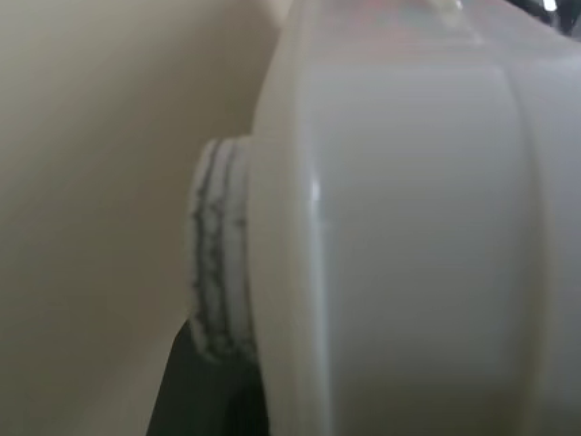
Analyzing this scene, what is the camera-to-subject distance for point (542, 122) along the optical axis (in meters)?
0.056

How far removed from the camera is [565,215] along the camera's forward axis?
0.053m

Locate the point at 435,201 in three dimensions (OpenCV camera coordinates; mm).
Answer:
(15, -2, 55)

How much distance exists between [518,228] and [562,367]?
0.015 meters

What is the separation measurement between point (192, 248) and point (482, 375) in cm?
3.4

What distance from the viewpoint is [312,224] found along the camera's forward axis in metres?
0.054

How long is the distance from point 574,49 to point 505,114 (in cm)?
1.7

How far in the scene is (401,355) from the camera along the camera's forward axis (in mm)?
53

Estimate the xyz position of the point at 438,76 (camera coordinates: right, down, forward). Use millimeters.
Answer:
(17, -17, 61)

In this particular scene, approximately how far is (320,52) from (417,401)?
0.143 ft

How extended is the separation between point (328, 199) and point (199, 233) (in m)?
0.016

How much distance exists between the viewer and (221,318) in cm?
6.2

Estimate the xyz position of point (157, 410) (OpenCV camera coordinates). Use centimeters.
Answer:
(-1.7, 2.4, 6.9)

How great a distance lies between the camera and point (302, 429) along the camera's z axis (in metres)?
0.056

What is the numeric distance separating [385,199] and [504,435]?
1.06 inches

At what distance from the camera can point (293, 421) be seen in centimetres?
5.6

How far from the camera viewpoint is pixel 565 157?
5.5 cm

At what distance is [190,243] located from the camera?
0.205 ft
